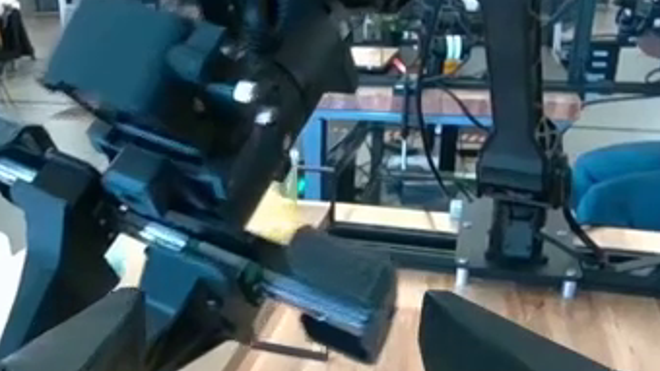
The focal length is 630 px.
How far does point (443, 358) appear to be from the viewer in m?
0.10

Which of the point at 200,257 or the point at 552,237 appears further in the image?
the point at 552,237

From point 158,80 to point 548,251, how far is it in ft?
2.02

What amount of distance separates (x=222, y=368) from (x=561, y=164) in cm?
48.2

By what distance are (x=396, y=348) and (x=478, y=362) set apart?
514 millimetres

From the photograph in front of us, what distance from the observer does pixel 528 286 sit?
2.303 ft

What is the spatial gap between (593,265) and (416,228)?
0.664 feet

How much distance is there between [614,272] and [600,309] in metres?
0.05

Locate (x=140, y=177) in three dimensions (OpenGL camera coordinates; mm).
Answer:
(-68, 3, -217)

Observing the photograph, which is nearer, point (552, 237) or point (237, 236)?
point (237, 236)

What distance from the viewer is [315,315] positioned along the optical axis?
8.83 inches

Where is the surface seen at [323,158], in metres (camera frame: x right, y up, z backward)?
(-0.027, 0.078, -1.874)

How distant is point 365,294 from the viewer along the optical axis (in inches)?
8.34

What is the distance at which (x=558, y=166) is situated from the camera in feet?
2.22

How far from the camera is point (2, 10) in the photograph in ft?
13.31

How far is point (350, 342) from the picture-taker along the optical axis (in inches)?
8.93

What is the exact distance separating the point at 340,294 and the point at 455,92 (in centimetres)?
152.0

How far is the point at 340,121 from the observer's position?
190.3cm

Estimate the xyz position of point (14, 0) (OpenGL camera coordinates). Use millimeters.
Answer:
(-2200, 1294, -4160)

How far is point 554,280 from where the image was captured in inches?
27.21
